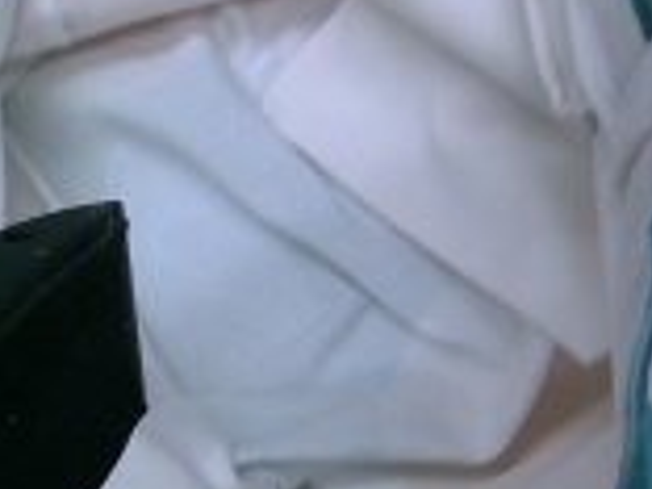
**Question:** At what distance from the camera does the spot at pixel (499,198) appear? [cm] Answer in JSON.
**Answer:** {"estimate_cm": 27.7}

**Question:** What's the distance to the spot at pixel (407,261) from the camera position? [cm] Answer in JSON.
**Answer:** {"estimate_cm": 28.6}

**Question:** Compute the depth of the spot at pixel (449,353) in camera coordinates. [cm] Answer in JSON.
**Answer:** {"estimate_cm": 27.3}

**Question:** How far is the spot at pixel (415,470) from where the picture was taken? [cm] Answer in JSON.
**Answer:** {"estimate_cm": 24.5}

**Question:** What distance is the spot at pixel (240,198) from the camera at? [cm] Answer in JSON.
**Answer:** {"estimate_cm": 30.7}

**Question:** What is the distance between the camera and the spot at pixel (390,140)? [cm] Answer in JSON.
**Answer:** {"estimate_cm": 29.8}

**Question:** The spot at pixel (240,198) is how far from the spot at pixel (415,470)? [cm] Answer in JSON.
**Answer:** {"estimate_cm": 11.1}

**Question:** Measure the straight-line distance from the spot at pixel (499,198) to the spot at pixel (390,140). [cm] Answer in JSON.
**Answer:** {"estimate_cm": 4.3}

